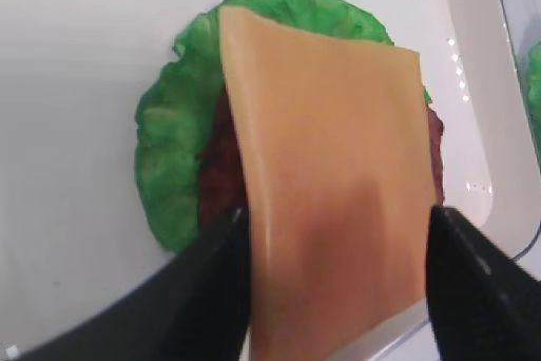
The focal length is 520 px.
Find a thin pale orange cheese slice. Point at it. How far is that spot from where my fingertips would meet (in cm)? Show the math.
Where the fingertips would meet: pixel (343, 226), depth: about 12.1 cm
Thin pale orange cheese slice: pixel (329, 111), depth: about 13.4 cm
Ahead = object depth - fingertip depth = 13.4 - 12.1 = 1.3 cm
Right of the fingertips: about -0.3 cm
Down from the fingertips: about -2.7 cm
Straight-line distance = sqrt(ahead^2 + right^2 + down^2) = sqrt(1.3^2 + (-0.3)^2 + (-2.7)^2) = 3.0 cm
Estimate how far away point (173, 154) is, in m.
0.156
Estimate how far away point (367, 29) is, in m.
0.198
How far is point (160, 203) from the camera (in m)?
0.155
